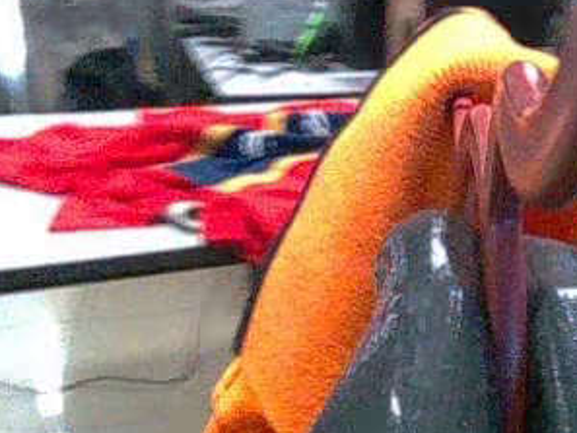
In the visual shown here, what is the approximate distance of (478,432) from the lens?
0.195 ft

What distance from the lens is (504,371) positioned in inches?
2.63

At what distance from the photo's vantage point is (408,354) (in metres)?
0.064

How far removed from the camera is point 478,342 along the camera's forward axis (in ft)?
0.219

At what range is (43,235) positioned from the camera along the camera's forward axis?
0.752m

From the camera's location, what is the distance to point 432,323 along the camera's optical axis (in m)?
0.067

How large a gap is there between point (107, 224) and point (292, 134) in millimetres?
235

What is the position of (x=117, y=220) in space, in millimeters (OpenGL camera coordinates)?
(-159, -3, -781)

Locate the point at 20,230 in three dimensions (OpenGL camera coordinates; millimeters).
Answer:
(-243, -12, -771)

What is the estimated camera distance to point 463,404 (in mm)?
61

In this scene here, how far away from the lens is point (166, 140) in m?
0.882

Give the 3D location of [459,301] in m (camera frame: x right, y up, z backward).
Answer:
(0.016, -0.008, -0.070)

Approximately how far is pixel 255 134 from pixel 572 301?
789 mm

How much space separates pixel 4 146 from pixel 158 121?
0.175 m

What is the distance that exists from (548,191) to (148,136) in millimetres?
849

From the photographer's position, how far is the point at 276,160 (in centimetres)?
82.6
